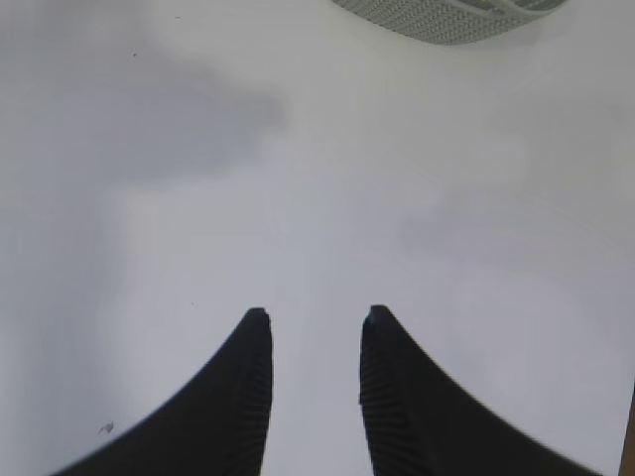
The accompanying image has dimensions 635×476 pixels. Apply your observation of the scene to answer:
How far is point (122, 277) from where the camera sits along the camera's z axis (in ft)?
0.935

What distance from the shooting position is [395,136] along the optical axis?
1.111 feet

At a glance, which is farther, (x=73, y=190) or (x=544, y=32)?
(x=544, y=32)

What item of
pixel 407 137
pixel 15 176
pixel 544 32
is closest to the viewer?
pixel 15 176

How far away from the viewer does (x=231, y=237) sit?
304 mm

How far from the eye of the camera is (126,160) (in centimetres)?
28.7

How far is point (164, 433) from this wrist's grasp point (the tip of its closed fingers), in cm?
5.7

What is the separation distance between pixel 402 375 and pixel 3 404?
27.0cm

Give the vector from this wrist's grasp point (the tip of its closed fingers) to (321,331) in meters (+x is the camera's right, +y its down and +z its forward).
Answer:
(0.003, 0.049, 0.198)

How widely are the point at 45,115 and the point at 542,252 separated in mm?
347

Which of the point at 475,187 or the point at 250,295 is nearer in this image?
the point at 250,295

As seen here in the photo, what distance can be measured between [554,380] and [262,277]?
0.782 ft

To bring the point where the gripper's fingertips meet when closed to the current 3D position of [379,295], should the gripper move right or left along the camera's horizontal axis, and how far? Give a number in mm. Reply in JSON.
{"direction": "right", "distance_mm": 42}

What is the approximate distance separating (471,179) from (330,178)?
108mm

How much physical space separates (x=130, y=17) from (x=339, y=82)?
134 millimetres

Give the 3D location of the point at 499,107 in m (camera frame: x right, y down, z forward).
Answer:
(0.134, -0.083, 0.364)

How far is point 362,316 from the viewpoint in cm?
32.8

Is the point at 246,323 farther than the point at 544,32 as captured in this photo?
No

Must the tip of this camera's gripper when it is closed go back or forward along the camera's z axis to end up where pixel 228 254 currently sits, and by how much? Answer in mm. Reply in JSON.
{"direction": "forward", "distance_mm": 182}

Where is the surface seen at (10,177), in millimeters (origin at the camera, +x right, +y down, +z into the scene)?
(-170, -23, 269)

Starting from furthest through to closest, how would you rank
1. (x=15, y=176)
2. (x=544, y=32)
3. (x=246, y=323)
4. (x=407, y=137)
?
(x=544, y=32) → (x=407, y=137) → (x=15, y=176) → (x=246, y=323)

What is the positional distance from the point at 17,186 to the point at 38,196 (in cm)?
1.2

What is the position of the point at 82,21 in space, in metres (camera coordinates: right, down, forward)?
(-0.136, -0.114, 0.282)

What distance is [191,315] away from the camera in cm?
29.6

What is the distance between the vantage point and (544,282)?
37.1cm

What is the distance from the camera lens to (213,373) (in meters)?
0.085

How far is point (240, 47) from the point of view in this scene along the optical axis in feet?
1.011
